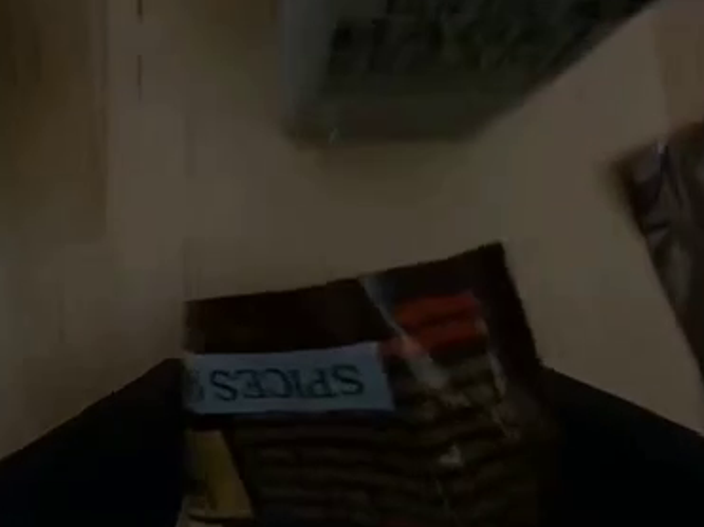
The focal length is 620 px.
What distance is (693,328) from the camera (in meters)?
0.13

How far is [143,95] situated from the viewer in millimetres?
113

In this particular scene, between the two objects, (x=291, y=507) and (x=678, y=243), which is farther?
(x=678, y=243)

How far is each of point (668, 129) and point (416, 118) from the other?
0.06 m

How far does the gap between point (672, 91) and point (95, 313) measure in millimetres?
121

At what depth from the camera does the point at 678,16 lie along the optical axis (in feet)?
0.43

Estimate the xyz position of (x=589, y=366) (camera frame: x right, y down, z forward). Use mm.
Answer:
(45, 20, 123)

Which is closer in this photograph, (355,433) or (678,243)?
(355,433)

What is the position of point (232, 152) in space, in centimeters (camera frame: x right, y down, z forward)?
(-2.3, -2.1, 11.5)

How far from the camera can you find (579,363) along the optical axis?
4.81 inches

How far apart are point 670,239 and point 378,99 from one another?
0.228ft

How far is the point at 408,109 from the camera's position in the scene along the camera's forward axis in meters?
0.10

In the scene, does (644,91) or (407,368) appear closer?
(407,368)

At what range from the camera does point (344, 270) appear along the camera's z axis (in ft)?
0.38

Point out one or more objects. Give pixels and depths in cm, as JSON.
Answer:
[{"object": "flat brown labelled packet", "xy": [352, 431], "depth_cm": 8.9}]

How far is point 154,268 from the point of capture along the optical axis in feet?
0.36

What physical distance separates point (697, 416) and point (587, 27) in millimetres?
86

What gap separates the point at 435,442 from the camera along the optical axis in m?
0.09
